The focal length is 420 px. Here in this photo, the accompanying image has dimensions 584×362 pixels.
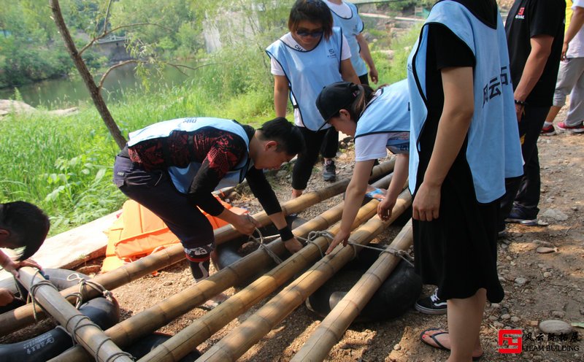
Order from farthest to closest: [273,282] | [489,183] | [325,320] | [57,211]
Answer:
[57,211], [273,282], [325,320], [489,183]

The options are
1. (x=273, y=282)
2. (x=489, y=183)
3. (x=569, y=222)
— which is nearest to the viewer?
(x=489, y=183)

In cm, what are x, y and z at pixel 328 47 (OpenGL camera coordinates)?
(29, 108, -337)

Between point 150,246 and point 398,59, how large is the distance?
377 inches

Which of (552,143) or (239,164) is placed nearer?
(239,164)

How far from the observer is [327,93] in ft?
7.59

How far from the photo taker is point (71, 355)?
192 cm

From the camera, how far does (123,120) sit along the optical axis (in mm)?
6664

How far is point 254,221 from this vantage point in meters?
2.82

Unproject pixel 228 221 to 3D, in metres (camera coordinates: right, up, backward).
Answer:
(-0.39, -0.25, -2.53)

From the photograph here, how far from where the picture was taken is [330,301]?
2404 millimetres

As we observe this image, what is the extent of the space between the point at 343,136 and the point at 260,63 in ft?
13.6

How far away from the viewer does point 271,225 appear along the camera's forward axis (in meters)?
3.34

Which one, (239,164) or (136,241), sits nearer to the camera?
(239,164)

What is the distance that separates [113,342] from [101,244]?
1678 mm

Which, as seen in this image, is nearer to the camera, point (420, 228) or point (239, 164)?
point (420, 228)

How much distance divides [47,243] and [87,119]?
16.0 ft

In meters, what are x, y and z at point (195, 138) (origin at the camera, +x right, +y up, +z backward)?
(-0.54, 0.24, -2.34)

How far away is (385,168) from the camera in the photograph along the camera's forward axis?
416 cm

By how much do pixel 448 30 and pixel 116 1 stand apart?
5.90 metres

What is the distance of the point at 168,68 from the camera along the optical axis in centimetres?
1847

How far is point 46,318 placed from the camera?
7.91ft

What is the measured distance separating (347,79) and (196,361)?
2542mm
